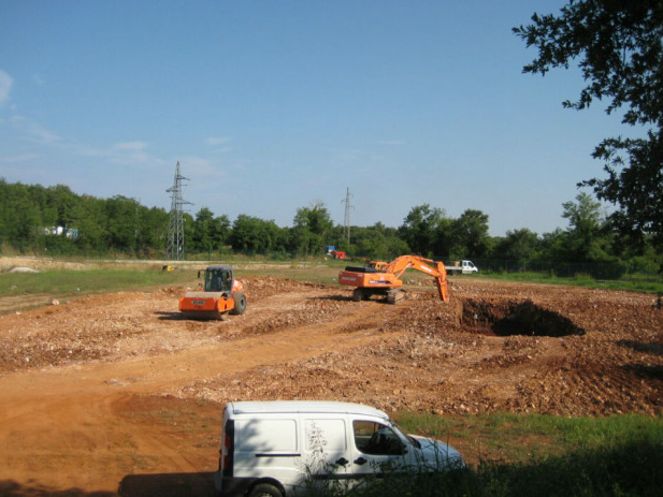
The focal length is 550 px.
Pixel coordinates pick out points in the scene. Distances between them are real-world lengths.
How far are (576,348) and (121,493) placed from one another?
14123 mm

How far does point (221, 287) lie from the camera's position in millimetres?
24660

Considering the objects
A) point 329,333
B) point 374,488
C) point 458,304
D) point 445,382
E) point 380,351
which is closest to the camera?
point 374,488

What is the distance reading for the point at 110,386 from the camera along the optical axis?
14.0m

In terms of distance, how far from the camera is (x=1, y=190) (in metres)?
74.2

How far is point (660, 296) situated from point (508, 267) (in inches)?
2334

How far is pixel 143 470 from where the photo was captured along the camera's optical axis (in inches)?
343

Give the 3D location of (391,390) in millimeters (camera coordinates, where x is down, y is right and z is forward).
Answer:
(3524, 1494, 13693)

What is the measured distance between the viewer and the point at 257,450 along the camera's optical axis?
6.96 metres

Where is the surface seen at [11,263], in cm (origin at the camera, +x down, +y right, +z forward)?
(135, -2858, 4891)

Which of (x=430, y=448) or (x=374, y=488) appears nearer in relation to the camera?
(x=374, y=488)

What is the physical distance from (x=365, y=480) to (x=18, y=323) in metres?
19.8

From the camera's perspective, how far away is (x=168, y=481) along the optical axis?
328 inches

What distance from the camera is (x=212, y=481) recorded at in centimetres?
834

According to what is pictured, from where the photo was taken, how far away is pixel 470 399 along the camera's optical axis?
42.2ft

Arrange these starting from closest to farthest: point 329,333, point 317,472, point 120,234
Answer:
point 317,472
point 329,333
point 120,234

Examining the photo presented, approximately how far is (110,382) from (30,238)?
193ft

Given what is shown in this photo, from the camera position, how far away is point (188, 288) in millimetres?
34484

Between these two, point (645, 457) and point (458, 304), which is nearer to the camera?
point (645, 457)

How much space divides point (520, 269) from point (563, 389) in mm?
52499

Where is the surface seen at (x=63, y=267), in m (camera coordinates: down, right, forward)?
(1.81, -25.01, 51.25)

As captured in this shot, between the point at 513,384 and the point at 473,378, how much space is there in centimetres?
116
